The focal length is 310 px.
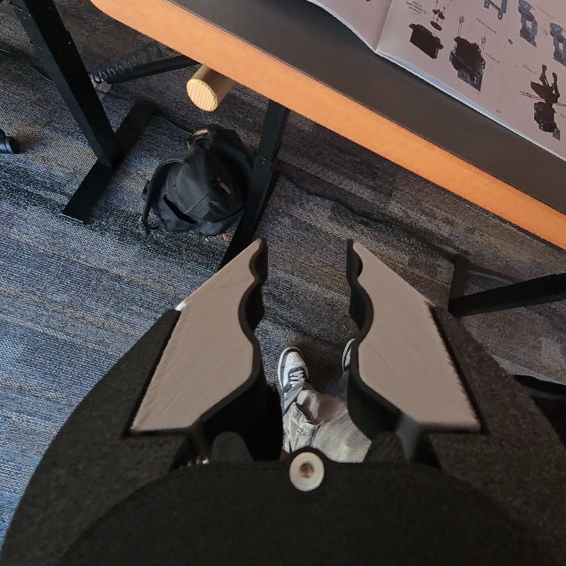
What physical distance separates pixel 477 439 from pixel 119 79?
160.1 centimetres

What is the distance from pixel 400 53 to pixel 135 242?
1180mm

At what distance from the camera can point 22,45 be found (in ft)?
4.217

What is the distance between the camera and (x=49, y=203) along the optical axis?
117.8 centimetres

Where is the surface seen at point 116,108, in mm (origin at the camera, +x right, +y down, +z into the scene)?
(-667, -712, 1300)

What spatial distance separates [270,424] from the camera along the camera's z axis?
88.8cm

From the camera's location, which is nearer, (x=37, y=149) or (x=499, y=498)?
(x=499, y=498)

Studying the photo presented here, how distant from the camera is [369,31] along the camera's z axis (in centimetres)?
20.2

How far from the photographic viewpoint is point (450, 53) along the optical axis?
0.215m

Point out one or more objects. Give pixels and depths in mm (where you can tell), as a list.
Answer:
- black backpack [199, 187]: 893 mm
- orange edge band [299, 77]
- table leg [258, 183]: 950 mm

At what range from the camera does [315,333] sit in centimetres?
126.7

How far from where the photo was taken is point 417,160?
21.4 cm

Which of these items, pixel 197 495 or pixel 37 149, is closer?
pixel 197 495

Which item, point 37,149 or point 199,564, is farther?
point 37,149

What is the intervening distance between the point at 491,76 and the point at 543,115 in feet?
0.183

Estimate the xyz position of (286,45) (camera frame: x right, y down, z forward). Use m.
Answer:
(0.003, -0.149, 0.188)

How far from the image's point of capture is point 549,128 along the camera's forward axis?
8.87 inches

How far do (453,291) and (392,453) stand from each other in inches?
62.39
